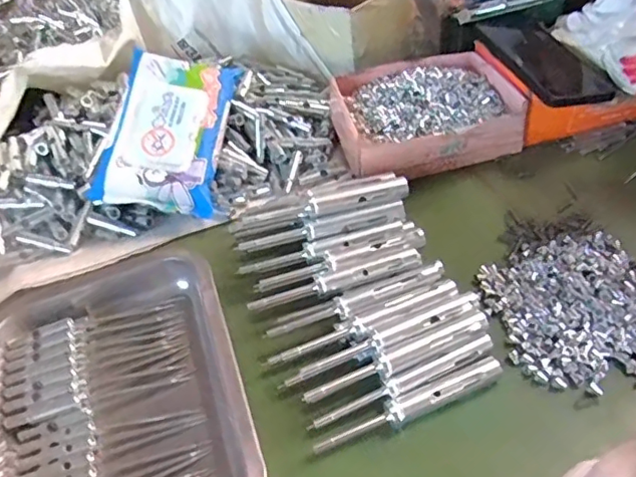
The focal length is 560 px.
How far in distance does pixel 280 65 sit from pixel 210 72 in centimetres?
15.1

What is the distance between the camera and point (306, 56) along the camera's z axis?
70.8 centimetres

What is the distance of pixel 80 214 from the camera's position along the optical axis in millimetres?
566

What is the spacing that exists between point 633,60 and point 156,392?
511 mm

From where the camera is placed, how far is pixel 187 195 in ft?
1.768

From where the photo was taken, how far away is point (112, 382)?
17.11 inches

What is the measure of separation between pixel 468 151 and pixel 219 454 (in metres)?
0.359

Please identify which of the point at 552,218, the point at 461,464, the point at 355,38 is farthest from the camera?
the point at 355,38

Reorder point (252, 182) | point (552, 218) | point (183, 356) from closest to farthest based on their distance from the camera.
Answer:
point (183, 356), point (552, 218), point (252, 182)

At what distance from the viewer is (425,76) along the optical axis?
60.0 cm

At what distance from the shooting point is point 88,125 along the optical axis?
0.615 m

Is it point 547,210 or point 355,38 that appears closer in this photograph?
point 547,210

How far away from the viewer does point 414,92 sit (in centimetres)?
58.9

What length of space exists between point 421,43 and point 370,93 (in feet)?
0.400

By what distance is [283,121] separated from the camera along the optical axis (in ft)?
2.034

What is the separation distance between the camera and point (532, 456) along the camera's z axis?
0.368 metres

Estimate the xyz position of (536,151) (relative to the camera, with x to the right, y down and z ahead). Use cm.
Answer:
(22.4, -8.9, 57.3)

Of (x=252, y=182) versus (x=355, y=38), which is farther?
(x=355, y=38)

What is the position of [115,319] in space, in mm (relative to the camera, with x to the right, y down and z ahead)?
(-173, 70, 483)

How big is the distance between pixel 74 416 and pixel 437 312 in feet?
0.916

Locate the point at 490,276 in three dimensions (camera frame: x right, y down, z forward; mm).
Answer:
(144, 32, 462)

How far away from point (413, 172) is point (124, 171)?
277 mm

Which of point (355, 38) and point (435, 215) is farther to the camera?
point (355, 38)
